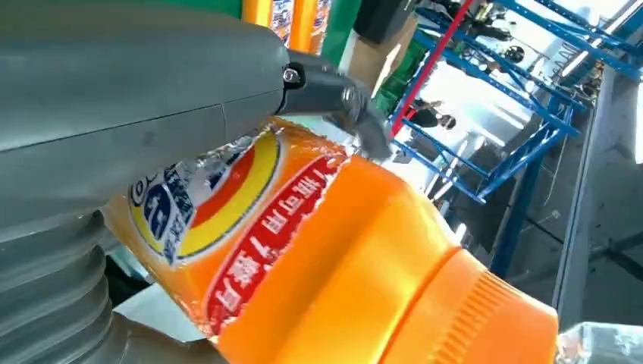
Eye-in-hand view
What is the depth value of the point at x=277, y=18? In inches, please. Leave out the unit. 18.7
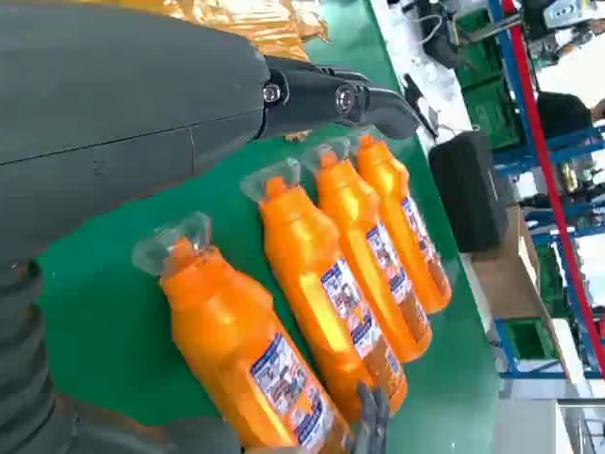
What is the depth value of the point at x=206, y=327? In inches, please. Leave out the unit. 11.3
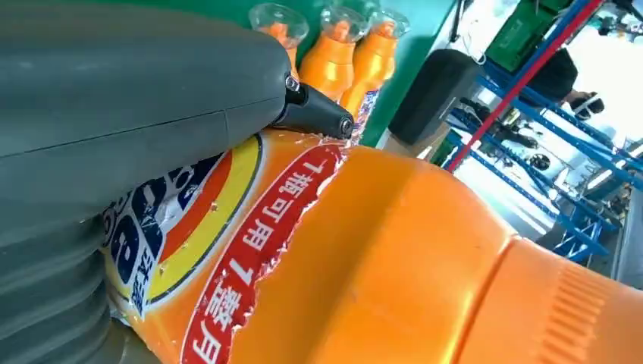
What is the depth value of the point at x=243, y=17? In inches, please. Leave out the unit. 13.6
